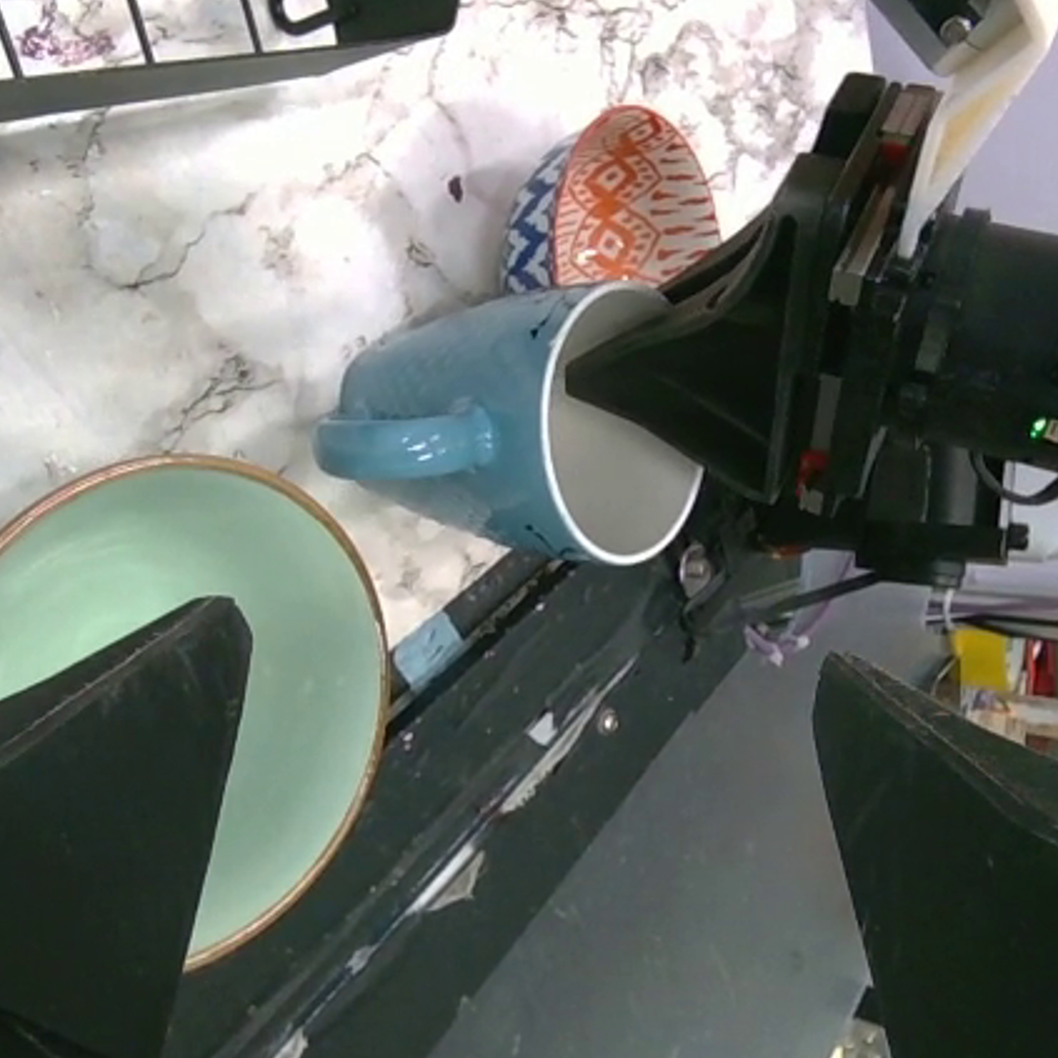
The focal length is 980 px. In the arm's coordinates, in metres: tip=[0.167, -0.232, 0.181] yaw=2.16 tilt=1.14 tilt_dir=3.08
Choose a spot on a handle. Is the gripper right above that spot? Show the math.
Handle: pixel (358, 451)
Where the gripper would land: (20, 602)
Gap right in the picture ≈ 0.053 m
Gap up in the picture ≈ 0.038 m
Picture right, in the arm's axes = (cos(yaw), sin(yaw)) = (cos(2.16), sin(2.16)) = (-0.556, 0.831)
Picture up, in the arm's axes = (-sin(yaw), cos(yaw)) = (-0.831, -0.556)
Move = gap right × picture right + gap up × picture up = 0.053 × (-0.556, 0.831) + 0.038 × (-0.831, -0.556) = (-0.061, 0.023) m
Goal = tip + move = (0.167, -0.232) + (-0.061, 0.023) = (0.106, -0.209) m
Length of the move = √((-0.061)² + 0.023²) = 0.065 m
Lined up (within 0.02 m)? 0.065 ≥ 0.02, so no
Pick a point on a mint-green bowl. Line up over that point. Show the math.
Mint-green bowl: pixel (151, 534)
Where the gripper would land: (20, 602)
Gap right in the picture ≈ 0.017 m
Gap up in the picture ≈ 0.018 m
Picture right, in the arm's axes = (cos(yaw), sin(yaw)) = (cos(2.16), sin(2.16)) = (-0.556, 0.831)
Picture up, in the arm's axes = (-sin(yaw), cos(yaw)) = (-0.831, -0.556)
Move = gap right × picture right + gap up × picture up = 0.017 × (-0.556, 0.831) + 0.018 × (-0.831, -0.556) = (-0.024, 0.004) m
Goal = tip + move = (0.167, -0.232) + (-0.024, 0.004) = (0.143, -0.228) m
Length of the move = √((-0.024)² + 0.004²) = 0.024 m
Lined up before moving (within 0.02 m)? 0.024 ≥ 0.02, so no
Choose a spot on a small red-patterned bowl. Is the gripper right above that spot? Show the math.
Small red-patterned bowl: pixel (614, 208)
Where the gripper would land: (20, 602)
Gap right in the picture ≈ 0.233 m
Gap up in the picture ≈ 0.146 m
Picture right, in the arm's axes = (cos(yaw), sin(yaw)) = (cos(2.16), sin(2.16)) = (-0.556, 0.831)
Picture up, in the arm's axes = (-sin(yaw), cos(yaw)) = (-0.831, -0.556)
Move = gap right × picture right + gap up × picture up = 0.233 × (-0.556, 0.831) + 0.146 × (-0.831, -0.556) = (-0.251, 0.112) m
Goal = tip + move = (0.167, -0.232) + (-0.251, 0.112) = (-0.084, -0.120) m
Length of the move = √((-0.251)² + 0.112²) = 0.275 m
Lined up (within 0.02 m)? 0.275 ≥ 0.02, so no
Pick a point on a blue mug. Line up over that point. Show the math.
Blue mug: pixel (458, 421)
Where the gripper would land: (20, 602)
Gap right in the picture ≈ 0.074 m
Gap up in the picture ≈ 0.047 m
Picture right, in the arm's axes = (cos(yaw), sin(yaw)) = (cos(2.16), sin(2.16)) = (-0.556, 0.831)
Picture up, in the arm's axes = (-sin(yaw), cos(yaw)) = (-0.831, -0.556)
Move = gap right × picture right + gap up × picture up = 0.074 × (-0.556, 0.831) + 0.047 × (-0.831, -0.556) = (-0.080, 0.035) m
Goal = tip + move = (0.167, -0.232) + (-0.080, 0.035) = (0.087, -0.197) m
Length of the move = √((-0.080)² + 0.035²) = 0.087 m
Lined up before moving (within 0.02 m)? 0.087 ≥ 0.02, so no
